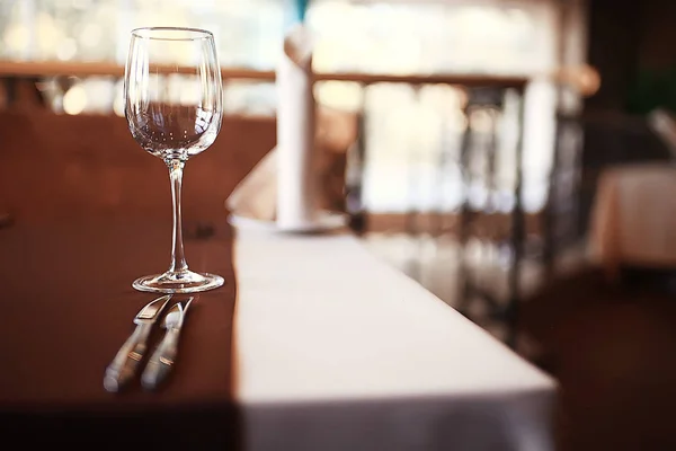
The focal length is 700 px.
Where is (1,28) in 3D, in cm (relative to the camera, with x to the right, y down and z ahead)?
(-296, -173, 613)

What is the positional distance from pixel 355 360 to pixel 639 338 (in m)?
2.88

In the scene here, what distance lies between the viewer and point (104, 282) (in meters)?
0.71

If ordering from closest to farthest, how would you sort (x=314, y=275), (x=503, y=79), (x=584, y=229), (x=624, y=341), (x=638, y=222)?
(x=314, y=275), (x=503, y=79), (x=624, y=341), (x=638, y=222), (x=584, y=229)

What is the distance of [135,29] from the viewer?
721 millimetres

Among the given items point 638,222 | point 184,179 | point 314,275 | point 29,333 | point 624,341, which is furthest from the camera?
point 638,222

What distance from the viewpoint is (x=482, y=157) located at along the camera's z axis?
621 centimetres

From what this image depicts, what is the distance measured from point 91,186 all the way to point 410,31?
5560mm

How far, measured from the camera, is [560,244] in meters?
5.78

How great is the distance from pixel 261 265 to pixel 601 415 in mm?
1654

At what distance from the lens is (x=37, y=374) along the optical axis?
0.45m

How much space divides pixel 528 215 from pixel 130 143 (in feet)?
18.3

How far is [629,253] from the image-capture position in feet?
13.1

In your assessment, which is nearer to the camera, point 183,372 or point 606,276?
point 183,372

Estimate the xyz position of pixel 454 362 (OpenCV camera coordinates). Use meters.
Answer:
(0.08, 0.09, 0.48)

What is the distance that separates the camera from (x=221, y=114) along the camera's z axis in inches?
28.5

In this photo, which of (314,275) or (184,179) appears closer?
(314,275)

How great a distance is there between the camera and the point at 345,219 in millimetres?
1138

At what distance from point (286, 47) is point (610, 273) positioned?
3550 mm

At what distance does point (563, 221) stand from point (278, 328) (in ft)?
19.3

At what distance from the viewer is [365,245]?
0.99 metres

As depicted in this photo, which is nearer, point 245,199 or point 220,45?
point 245,199

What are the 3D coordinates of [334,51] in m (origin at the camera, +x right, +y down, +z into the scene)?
(-0.04, -1.67, 6.69)
